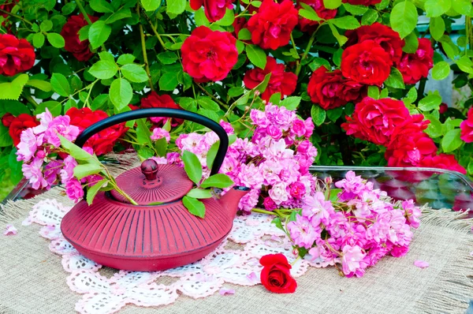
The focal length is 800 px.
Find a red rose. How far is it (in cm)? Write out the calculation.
Location: (376, 119)
Edge pixels: (344, 129), (407, 110)
Size in the image = √((407 − 344)² + (129 − 110)²) = 66 px
Real size ≈ 8.4 cm
Distance from the camera = focal length × real size / size in the image = 800 × 8.4 / 66 = 101.8 cm
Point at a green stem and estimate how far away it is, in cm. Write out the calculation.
Location: (144, 51)
Edge pixels: (136, 5), (151, 90)
Size in the image = √((151 − 136)² + (90 − 5)²) = 86 px
Real size ≈ 11.9 cm
Distance from the camera = focal length × real size / size in the image = 800 × 11.9 / 86 = 110.7 cm
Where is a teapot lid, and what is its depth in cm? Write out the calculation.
Location: (153, 183)
Edge pixels: (110, 191), (191, 181)
Size in the image = √((191 − 110)² + (191 − 181)²) = 82 px
Real size ≈ 7.8 cm
Distance from the camera = focal length × real size / size in the image = 800 × 7.8 / 82 = 76.1 cm
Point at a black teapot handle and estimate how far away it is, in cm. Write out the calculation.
Location: (165, 114)
Edge pixels: (86, 128), (228, 136)
Size in the image = √((228 − 86)² + (136 − 128)²) = 142 px
Real size ≈ 13.2 cm
Distance from the camera = focal length × real size / size in the image = 800 × 13.2 / 142 = 74.4 cm
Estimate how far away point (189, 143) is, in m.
0.891
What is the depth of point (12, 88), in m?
0.995
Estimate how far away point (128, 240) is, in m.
0.733
